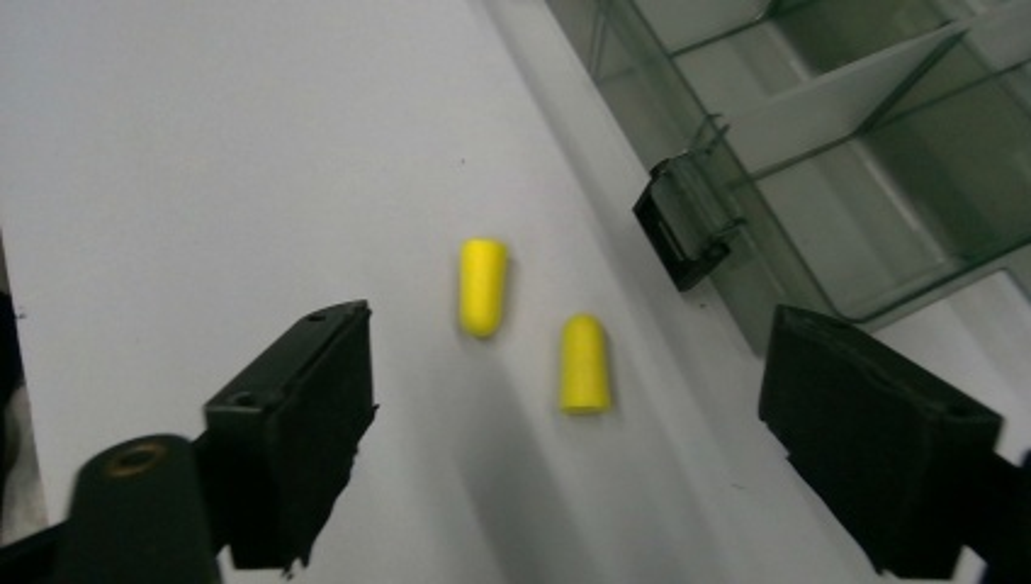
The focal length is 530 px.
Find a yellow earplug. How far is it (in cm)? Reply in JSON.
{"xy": [485, 254], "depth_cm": 13.6}
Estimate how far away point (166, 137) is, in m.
0.163
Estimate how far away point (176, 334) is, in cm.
14.4
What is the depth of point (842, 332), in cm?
7.8
